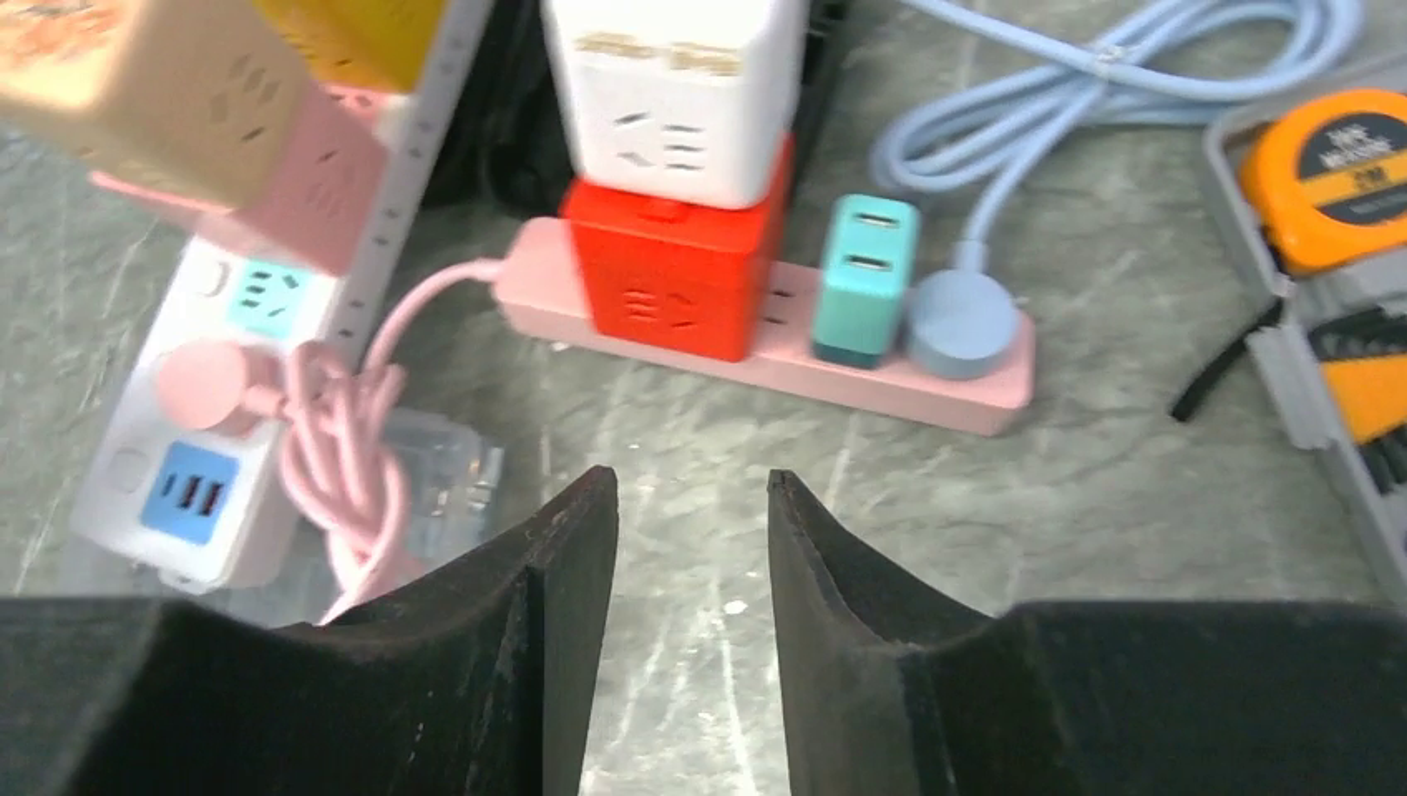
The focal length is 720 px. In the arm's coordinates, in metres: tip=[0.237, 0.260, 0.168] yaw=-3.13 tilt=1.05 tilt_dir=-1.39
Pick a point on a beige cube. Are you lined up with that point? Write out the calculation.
Beige cube: pixel (158, 87)
Spot straight below the gripper: (811, 497)
Error right in the image ≈ -0.142 m
Error up in the image ≈ 0.105 m
Image right, in the arm's axes = (cos(yaw), sin(yaw)) = (cos(-3.13), sin(-3.13)) = (-1.000, -0.012)
Image up, in the arm's axes = (-sin(yaw), cos(yaw)) = (0.012, -1.000)
Move = error right * image right + error up * image up = -0.142 * (-1.000, -0.012) + 0.105 * (0.012, -1.000) = (0.143, -0.103) m
Target = tip + move = (0.237, 0.260) + (0.143, -0.103) = (0.380, 0.157) m
Distance to move = sqrt(0.143^2 + (-0.103)^2) = 0.176 m
Lined up (within 0.02 m)? 0.176 >= 0.02, so no
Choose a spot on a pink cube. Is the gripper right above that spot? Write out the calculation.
Pink cube: pixel (301, 224)
Spot straight below the gripper: (811, 497)
Error right in the image ≈ -0.165 m
Error up in the image ≈ 0.096 m
Image right, in the arm's axes = (cos(yaw), sin(yaw)) = (cos(-3.13), sin(-3.13)) = (-1.000, -0.012)
Image up, in the arm's axes = (-sin(yaw), cos(yaw)) = (0.012, -1.000)
Move = error right * image right + error up * image up = -0.165 * (-1.000, -0.012) + 0.096 * (0.012, -1.000) = (0.166, -0.094) m
Target = tip + move = (0.237, 0.260) + (0.166, -0.094) = (0.403, 0.166) m
Distance to move = sqrt(0.166^2 + (-0.094)^2) = 0.191 m
Lined up (within 0.02 m)? 0.191 >= 0.02, so no
